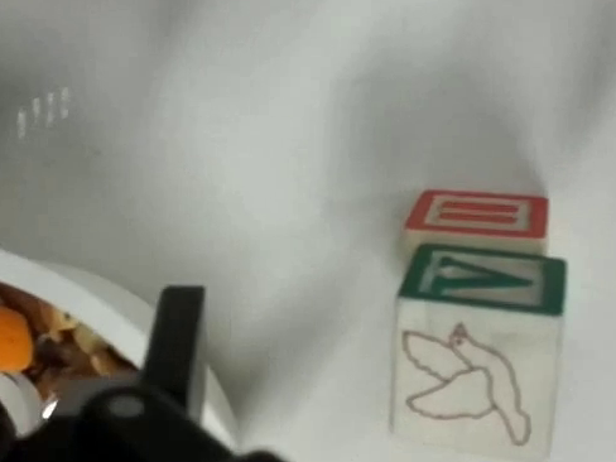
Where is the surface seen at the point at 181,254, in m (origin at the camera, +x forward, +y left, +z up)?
(0.246, 0.034, -0.006)

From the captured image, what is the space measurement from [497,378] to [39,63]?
0.472ft

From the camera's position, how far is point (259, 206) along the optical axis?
0.235 metres

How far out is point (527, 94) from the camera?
0.689 ft

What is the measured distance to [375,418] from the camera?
0.245 meters

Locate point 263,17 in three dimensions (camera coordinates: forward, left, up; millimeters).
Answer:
(220, 11, 51)

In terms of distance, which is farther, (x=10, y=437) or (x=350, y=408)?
(x=350, y=408)

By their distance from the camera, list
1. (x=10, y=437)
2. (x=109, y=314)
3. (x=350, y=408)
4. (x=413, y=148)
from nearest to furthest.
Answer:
(x=10, y=437)
(x=109, y=314)
(x=413, y=148)
(x=350, y=408)

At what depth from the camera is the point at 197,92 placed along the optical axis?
0.230 metres

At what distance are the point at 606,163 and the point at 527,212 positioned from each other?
0.86 inches

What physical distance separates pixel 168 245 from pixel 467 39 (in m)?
0.094

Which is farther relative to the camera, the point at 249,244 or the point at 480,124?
the point at 249,244

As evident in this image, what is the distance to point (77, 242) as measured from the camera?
25.3 centimetres

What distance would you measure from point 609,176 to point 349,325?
0.073 m

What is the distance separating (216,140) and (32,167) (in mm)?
55

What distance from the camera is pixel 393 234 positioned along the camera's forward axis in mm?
228

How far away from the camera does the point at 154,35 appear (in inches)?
9.00

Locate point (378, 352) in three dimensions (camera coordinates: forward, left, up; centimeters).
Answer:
(23.9, -1.8, -3.1)

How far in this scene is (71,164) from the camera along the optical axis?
246 millimetres

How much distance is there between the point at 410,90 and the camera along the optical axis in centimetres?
21.6

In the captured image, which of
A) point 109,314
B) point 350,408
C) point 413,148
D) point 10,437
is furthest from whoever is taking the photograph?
point 350,408

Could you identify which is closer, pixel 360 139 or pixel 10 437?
pixel 10 437
